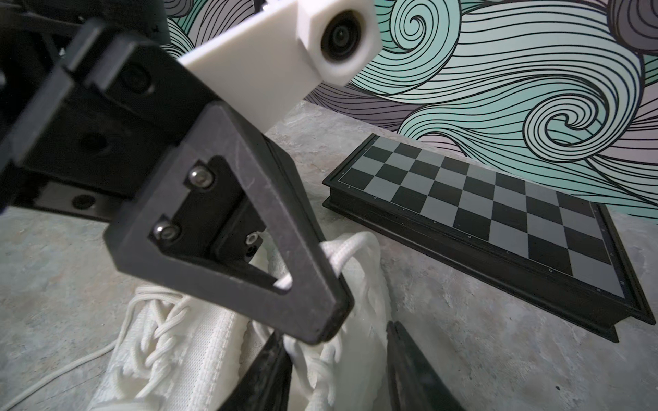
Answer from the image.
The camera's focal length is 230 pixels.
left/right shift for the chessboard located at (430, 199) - Right by 114 millimeters
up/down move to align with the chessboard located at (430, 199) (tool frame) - Down by 33 millimeters
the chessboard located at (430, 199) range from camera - 280 millimeters
